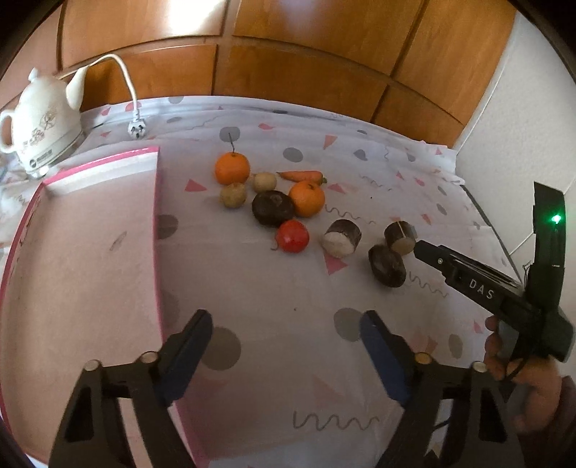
Ignore everything else; how wide is the tomato (mm)?
around 28mm
camera to the tomato distance pls
Give it in mm.
around 188mm
closest to cam between the carrot and the dark round fruit located at [273, 207]?
the dark round fruit
